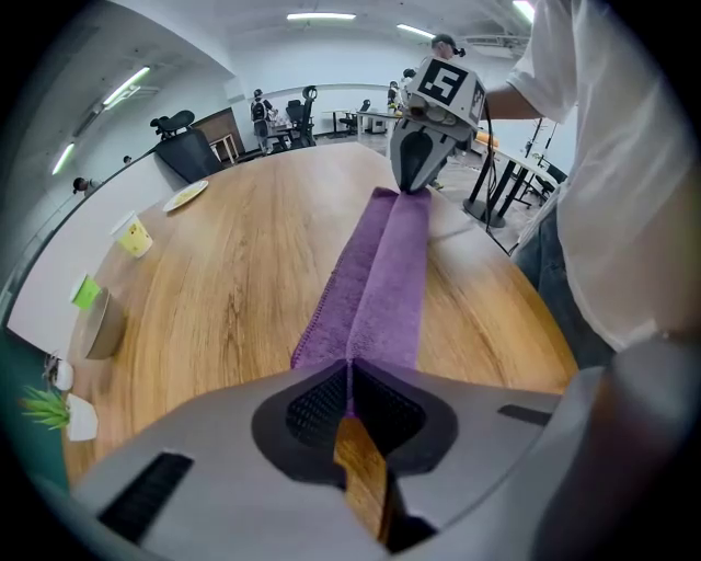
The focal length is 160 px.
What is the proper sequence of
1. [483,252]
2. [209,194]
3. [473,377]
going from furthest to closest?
[209,194] → [483,252] → [473,377]

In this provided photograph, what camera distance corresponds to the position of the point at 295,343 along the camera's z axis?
13.0cm

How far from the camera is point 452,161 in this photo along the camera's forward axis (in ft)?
8.589

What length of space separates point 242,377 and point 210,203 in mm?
381

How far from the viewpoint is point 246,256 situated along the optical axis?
7.35 inches

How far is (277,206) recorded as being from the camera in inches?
9.89

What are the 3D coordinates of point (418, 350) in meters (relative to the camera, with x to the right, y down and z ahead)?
(0.058, 0.059, 0.126)

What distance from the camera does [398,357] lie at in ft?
0.407

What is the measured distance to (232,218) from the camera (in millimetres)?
240

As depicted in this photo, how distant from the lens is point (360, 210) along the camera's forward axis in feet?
0.773

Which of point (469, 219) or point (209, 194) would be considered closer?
point (469, 219)

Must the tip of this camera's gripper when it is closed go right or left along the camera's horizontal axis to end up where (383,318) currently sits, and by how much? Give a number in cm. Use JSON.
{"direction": "right", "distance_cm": 2.1}

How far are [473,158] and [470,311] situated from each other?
5203 mm

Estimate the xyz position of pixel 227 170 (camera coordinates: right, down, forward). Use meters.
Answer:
(-0.417, -0.374, 0.424)

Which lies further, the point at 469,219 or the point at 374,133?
the point at 374,133

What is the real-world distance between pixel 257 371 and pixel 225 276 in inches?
4.78

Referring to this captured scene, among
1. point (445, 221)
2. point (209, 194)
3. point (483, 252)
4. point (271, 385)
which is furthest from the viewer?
point (209, 194)

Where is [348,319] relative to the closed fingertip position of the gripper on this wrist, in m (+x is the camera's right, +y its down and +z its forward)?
(-0.009, -0.019, 0.029)

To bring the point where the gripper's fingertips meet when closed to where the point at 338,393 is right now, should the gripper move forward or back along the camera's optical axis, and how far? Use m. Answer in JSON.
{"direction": "back", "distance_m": 0.022}

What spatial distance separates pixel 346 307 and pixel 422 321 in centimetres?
7.1

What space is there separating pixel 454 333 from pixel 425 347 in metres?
0.033

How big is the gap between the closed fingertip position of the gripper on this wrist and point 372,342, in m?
0.021

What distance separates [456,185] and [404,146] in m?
2.509

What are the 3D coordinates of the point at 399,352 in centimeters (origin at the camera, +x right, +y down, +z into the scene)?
(4.1, 5.9, 12.6)

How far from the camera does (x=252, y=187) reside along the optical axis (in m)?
0.308

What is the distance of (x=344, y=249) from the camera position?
190 mm
